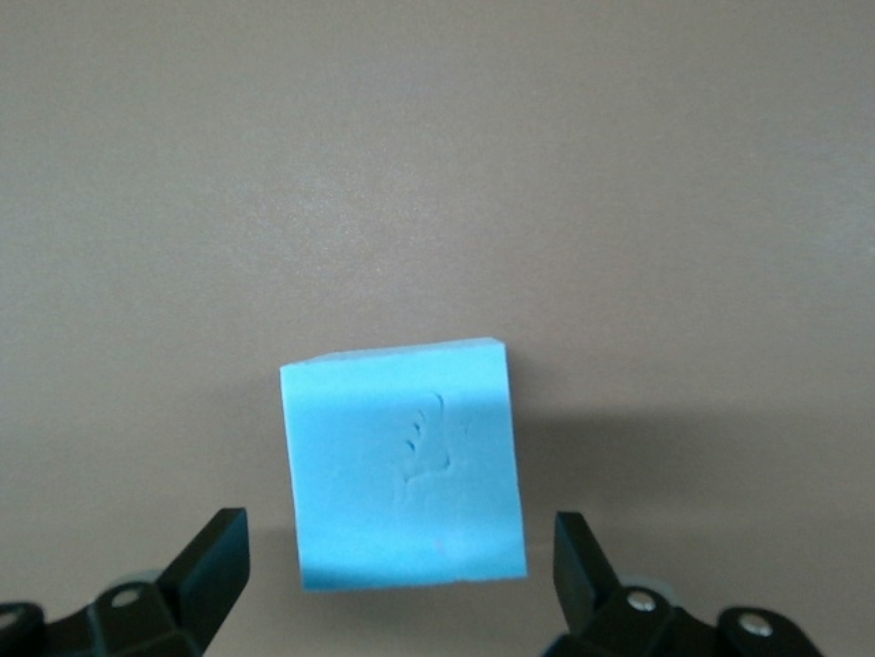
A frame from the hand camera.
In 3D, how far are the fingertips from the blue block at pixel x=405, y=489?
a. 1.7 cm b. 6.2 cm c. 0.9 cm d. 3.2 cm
d.
